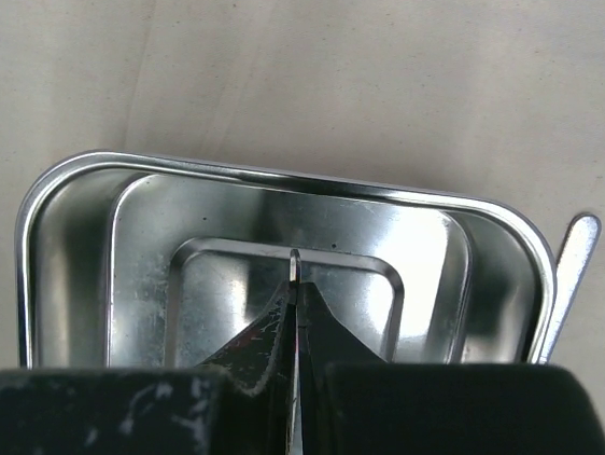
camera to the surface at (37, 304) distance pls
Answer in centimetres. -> 13.0cm
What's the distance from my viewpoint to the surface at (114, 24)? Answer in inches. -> 6.0in
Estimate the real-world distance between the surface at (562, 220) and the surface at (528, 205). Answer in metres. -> 0.016m
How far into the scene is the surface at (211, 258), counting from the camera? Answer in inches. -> 6.6in
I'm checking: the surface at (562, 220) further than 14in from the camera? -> no
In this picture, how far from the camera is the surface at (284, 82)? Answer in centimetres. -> 15.5cm
